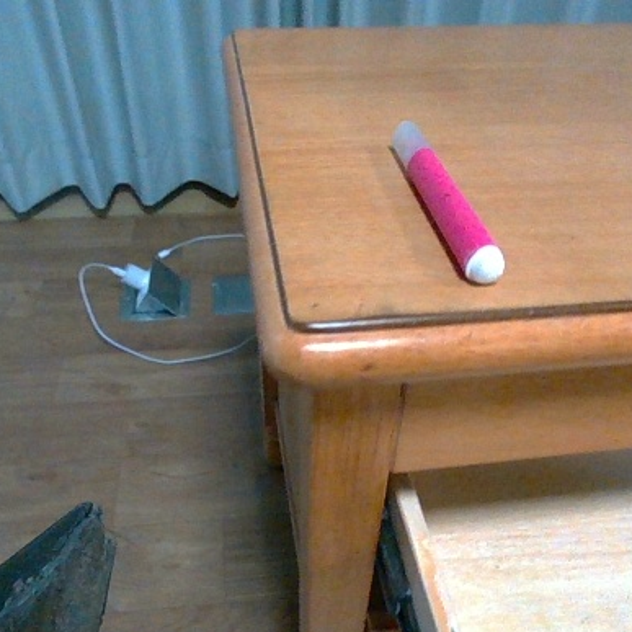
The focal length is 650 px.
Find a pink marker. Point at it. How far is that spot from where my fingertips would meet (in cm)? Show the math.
Where the fingertips would meet: pixel (363, 538), depth: about 10.2 cm
Pink marker: pixel (446, 200), depth: about 28.1 cm
Ahead = object depth - fingertip depth = 28.1 - 10.2 = 17.9 cm
Right of the fingertips: about 5.2 cm
Down from the fingertips: about -10.8 cm
Total distance = sqrt(ahead^2 + right^2 + down^2) = sqrt(17.9^2 + 5.2^2 + (-10.8)^2) = 21.5 cm
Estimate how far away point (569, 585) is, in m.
0.384
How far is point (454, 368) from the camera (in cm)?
24.1
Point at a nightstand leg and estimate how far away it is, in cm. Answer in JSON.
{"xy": [340, 557], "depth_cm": 34.6}
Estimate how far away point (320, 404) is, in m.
0.262
